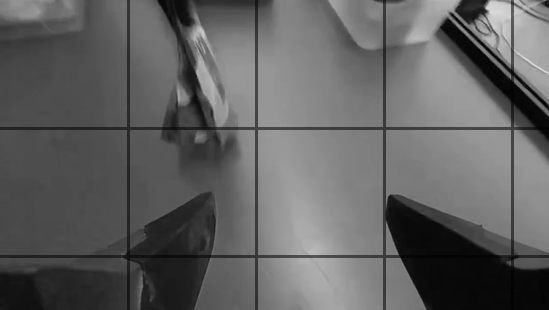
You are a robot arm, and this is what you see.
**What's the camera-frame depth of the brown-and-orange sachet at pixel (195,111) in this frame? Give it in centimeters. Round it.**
approx. 24 cm

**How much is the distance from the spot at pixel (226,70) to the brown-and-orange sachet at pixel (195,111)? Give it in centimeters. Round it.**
approx. 13 cm

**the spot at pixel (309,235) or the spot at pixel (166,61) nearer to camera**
the spot at pixel (309,235)

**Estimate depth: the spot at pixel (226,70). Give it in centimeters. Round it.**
approx. 34 cm

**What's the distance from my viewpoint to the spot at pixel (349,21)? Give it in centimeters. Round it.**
approx. 38 cm

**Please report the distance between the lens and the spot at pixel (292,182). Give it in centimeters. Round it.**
approx. 27 cm

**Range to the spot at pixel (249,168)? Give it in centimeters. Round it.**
approx. 27 cm

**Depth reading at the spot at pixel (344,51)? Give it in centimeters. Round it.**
approx. 37 cm

